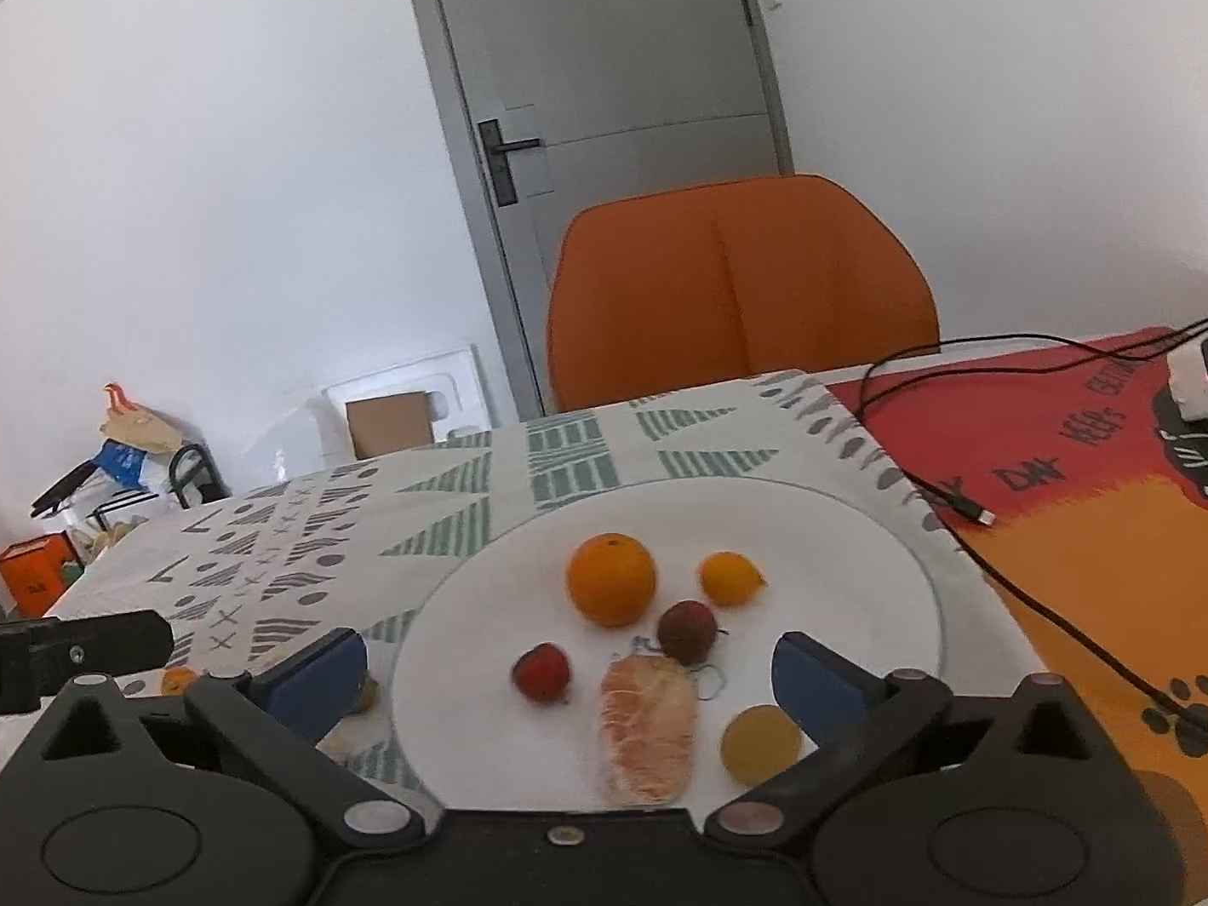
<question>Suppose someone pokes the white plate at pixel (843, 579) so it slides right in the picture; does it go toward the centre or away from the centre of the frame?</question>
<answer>away from the centre</answer>
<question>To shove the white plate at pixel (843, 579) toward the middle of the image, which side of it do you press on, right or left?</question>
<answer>right</answer>
